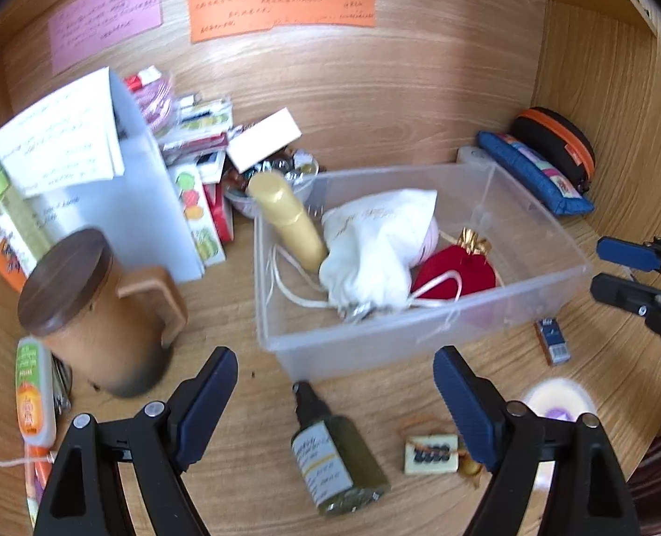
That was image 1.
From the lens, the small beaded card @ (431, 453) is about 14.1 centimetres away.
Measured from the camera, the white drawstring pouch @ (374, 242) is 18.5 centimetres away.
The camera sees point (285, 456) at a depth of 16.0 centimetres.
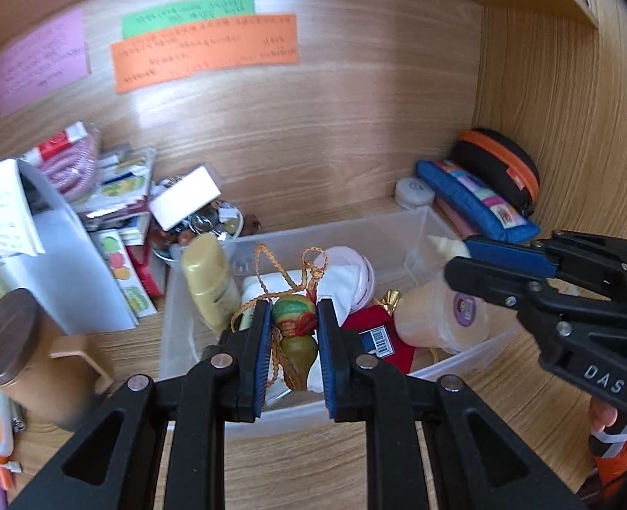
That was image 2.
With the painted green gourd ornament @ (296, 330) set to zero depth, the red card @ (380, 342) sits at 11.7 centimetres.
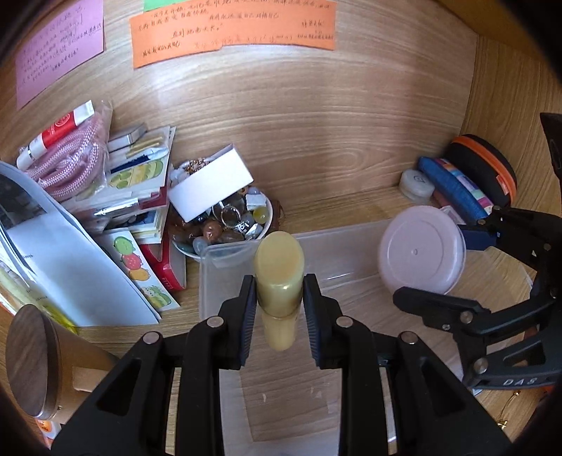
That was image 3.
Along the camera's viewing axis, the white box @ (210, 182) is 17.1 centimetres out.
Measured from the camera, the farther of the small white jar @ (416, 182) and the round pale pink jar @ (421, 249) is the small white jar.
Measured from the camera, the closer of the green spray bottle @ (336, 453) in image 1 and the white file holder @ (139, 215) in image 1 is the green spray bottle.
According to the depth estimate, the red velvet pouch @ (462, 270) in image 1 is 23.3 centimetres from the camera.
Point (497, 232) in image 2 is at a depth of 28.8 centimetres.
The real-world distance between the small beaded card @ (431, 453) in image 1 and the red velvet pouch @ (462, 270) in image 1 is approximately 15.4 centimetres.
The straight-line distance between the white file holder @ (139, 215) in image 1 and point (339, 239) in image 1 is 17.8 centimetres.
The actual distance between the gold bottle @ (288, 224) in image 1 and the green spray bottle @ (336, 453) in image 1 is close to 15.0 centimetres.
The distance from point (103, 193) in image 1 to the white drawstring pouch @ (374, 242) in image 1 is 22.6 centimetres.
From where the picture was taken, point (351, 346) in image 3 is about 6.3 centimetres away.
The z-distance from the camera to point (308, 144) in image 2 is 33.8 centimetres.
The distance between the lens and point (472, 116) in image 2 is 38.9 centimetres.
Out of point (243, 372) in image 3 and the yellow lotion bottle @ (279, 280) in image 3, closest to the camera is the yellow lotion bottle @ (279, 280) in image 3.
